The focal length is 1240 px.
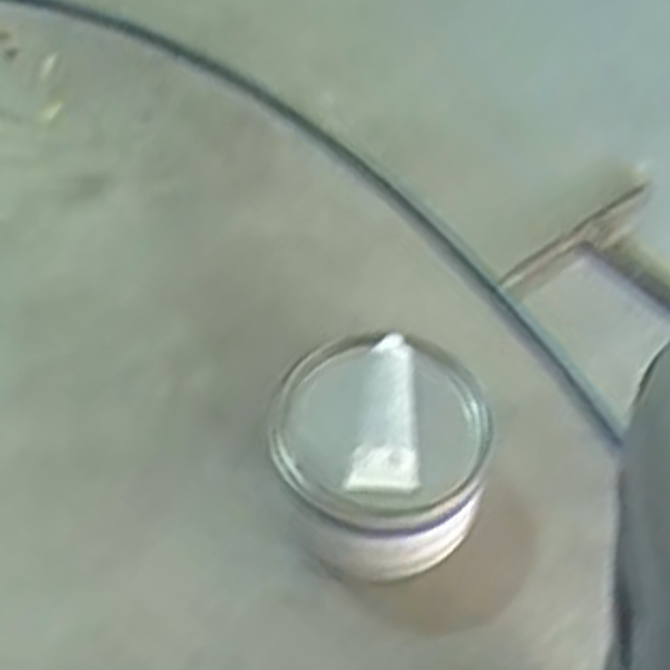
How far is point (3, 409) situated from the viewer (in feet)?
3.093

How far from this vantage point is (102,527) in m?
0.888

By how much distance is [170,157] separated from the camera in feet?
3.679

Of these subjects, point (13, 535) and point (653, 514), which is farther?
point (13, 535)

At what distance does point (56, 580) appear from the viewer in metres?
0.863

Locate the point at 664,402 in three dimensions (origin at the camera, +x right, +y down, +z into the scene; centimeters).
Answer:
(11.8, 2.4, 44.2)

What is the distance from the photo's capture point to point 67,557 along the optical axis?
87.5 cm

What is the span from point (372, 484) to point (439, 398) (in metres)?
0.074

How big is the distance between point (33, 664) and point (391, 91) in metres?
0.584

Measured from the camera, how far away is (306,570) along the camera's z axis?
87.1cm

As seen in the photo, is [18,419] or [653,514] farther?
[18,419]

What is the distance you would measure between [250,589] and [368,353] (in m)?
0.187

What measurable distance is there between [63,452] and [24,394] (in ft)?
0.193

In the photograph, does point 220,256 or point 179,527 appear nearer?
point 179,527

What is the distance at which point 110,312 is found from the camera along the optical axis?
98.1 cm

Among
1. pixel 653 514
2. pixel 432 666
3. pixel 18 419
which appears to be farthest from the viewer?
pixel 18 419

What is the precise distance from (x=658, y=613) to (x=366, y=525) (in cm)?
37.2

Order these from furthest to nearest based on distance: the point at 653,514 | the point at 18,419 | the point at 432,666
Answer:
the point at 18,419 → the point at 432,666 → the point at 653,514

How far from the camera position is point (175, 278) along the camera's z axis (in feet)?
3.228

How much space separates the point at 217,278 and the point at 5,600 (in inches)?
11.58

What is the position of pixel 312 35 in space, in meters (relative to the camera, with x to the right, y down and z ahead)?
(-0.020, -0.272, 1.170)

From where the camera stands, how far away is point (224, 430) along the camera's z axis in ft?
3.028

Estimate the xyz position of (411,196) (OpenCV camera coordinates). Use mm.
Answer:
(65, -116, 1062)
